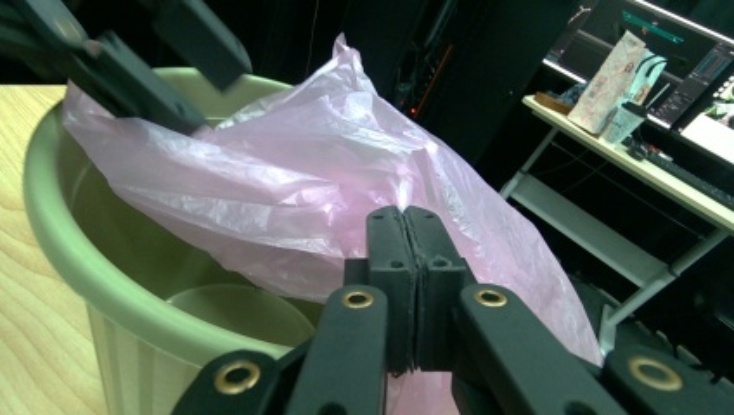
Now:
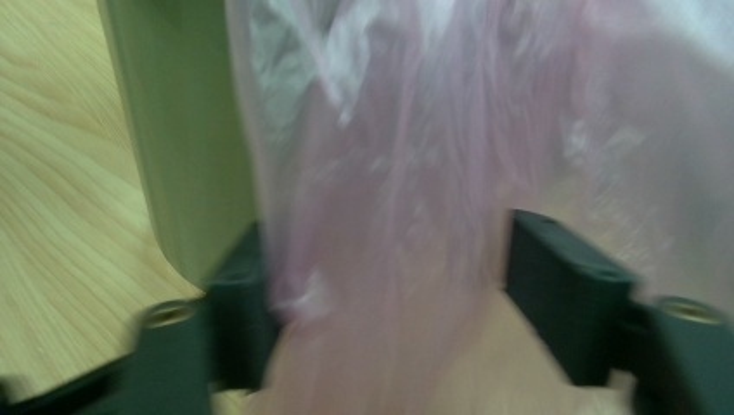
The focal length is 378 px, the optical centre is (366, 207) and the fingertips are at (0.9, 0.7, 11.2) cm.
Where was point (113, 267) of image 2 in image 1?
out of view
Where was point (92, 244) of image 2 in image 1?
out of view
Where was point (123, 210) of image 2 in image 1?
[81, 375]
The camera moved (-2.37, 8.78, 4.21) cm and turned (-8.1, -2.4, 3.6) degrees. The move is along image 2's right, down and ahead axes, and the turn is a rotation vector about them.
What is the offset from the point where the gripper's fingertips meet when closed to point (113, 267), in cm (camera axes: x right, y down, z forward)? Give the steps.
Match in image 1: out of view, so can't triangulate
Estimated depth ≈ 20.9 cm
Right of the camera = (x - centre x) · depth / focal length = (113 - 366) · 20.9 / 378 = -14.0 cm
Down from the camera = (y - centre y) · depth / focal length = (267 - 207) · 20.9 / 378 = 3.3 cm
Offset = (right, down, depth) - fingertips = (-14.0, 3.3, 20.9) - (0.9, 0.7, 11.2) = (-14.9, 2.6, 9.7) cm
Would the fingertips close on that exact spot? no
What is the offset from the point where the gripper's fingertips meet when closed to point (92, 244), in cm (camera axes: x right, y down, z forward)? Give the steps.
Match in image 1: out of view, so can't triangulate
Estimated depth ≈ 21.4 cm
Right of the camera ≈ -15.7 cm
Down from the camera ≈ 2.1 cm
Offset = (right, down, depth) - fingertips = (-15.7, 2.1, 21.4) - (0.9, 0.7, 11.2) = (-16.6, 1.4, 10.2) cm
Would the fingertips close on that exact spot? no
